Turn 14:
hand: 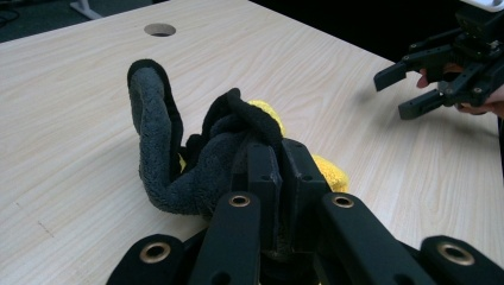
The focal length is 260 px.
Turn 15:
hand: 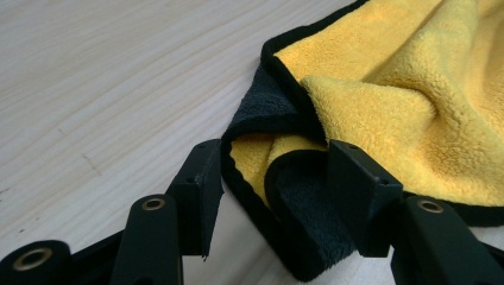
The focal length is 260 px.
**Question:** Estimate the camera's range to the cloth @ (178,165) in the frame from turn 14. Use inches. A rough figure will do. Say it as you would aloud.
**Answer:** seven inches

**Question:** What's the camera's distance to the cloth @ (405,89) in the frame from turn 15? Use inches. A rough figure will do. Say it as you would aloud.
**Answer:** six inches

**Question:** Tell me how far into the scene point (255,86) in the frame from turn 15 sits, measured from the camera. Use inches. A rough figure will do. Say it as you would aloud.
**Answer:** seven inches

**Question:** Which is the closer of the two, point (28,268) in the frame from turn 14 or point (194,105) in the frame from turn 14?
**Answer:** point (28,268) in the frame from turn 14

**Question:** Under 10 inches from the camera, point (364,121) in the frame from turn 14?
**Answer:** no

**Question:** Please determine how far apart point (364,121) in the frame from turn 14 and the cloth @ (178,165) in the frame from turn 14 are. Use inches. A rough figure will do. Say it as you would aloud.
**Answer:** ten inches

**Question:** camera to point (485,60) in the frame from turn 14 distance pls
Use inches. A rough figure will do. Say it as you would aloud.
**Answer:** ten inches

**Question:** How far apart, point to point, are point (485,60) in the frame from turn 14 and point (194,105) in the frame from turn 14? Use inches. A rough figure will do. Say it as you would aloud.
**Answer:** twelve inches

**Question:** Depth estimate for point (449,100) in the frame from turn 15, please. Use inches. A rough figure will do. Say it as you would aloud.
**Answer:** six inches

